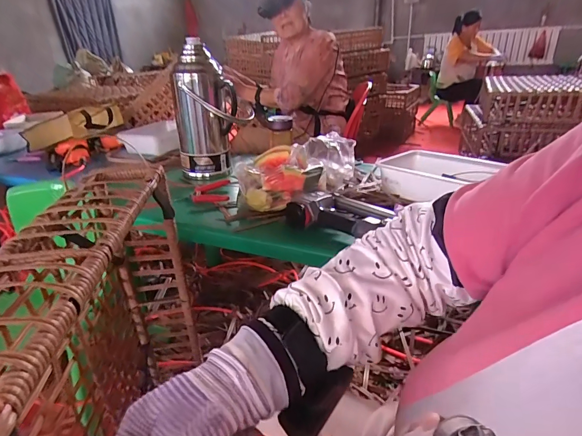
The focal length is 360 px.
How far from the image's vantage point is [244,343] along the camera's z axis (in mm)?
256

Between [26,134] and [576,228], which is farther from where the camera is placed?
[26,134]

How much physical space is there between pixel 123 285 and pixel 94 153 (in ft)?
2.64

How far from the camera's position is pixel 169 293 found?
0.90m

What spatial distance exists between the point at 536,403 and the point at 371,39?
2605 millimetres

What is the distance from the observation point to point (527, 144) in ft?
5.66

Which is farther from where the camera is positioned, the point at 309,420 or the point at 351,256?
the point at 351,256

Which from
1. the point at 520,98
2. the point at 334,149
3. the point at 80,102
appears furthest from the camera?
the point at 80,102

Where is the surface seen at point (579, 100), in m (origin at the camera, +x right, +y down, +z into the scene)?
(1.275, -0.518, 1.578)

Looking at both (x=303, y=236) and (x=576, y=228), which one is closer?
(x=576, y=228)

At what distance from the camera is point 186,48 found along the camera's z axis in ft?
3.26

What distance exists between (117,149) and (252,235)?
0.96m

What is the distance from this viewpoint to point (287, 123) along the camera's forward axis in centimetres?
110.6

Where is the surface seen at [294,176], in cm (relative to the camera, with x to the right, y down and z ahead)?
(0.8, -9.3, 80.2)

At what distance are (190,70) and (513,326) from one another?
1.02 metres

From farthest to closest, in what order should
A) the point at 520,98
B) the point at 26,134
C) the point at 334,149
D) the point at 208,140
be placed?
the point at 520,98 > the point at 26,134 > the point at 208,140 > the point at 334,149

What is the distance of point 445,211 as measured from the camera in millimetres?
287

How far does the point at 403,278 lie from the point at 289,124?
88.0 cm

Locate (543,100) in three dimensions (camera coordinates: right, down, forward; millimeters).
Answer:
(1187, -552, 1680)

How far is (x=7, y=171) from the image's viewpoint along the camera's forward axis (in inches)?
51.47

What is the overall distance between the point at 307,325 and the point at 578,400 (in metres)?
0.17

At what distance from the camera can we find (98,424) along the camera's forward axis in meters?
0.64

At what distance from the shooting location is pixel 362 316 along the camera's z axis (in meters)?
0.29
